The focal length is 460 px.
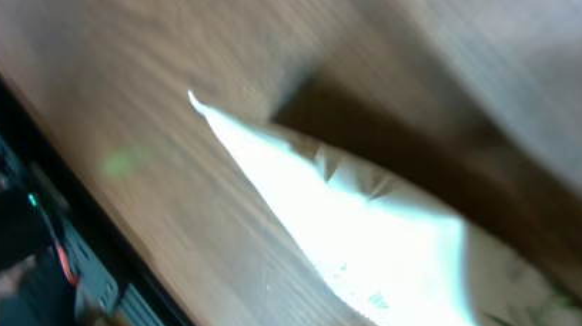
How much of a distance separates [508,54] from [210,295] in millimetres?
260

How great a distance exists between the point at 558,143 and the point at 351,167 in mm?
63

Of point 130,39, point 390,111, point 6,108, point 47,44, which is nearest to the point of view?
point 390,111

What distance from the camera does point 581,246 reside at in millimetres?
141

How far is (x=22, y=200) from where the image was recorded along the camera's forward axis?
1.200ft

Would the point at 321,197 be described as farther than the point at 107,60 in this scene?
No

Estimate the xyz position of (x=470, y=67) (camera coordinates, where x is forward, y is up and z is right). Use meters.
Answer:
(0.145, 0.030, 0.057)

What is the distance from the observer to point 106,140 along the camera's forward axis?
0.336 meters

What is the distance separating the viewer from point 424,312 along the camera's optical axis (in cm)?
13.5

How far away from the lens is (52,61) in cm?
34.2

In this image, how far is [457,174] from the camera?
6.34 inches

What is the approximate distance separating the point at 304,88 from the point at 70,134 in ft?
0.825

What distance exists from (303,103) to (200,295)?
0.199m

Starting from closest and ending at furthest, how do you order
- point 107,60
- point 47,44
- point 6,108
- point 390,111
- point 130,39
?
point 390,111 → point 130,39 → point 107,60 → point 47,44 → point 6,108

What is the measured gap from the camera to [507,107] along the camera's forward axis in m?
0.141

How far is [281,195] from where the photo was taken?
0.151 metres

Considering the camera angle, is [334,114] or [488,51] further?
[334,114]

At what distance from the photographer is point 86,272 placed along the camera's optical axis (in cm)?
38.5

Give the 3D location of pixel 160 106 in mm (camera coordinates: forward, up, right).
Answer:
(272, 32, -74)

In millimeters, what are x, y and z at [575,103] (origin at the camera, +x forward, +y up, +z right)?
(128, 17, 81)

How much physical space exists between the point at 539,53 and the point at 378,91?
0.186 feet

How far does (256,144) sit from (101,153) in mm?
236

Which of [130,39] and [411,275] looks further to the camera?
[130,39]
